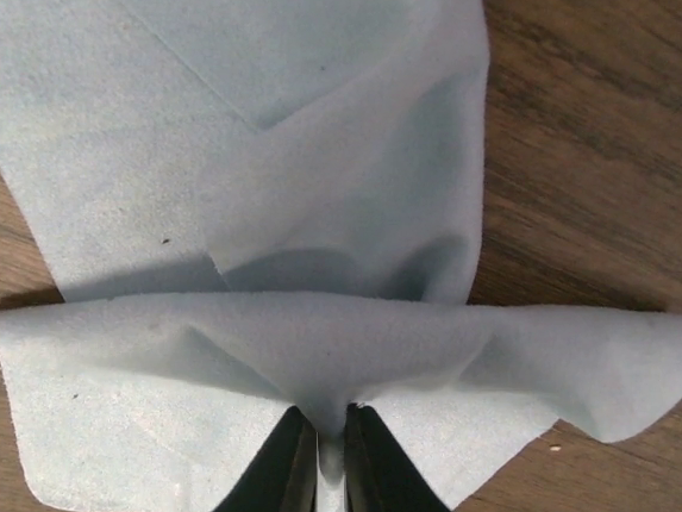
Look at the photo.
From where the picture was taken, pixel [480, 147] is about 8.0 cm away.
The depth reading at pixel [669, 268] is 9.5 cm.
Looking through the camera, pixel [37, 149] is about 7.7 cm away.
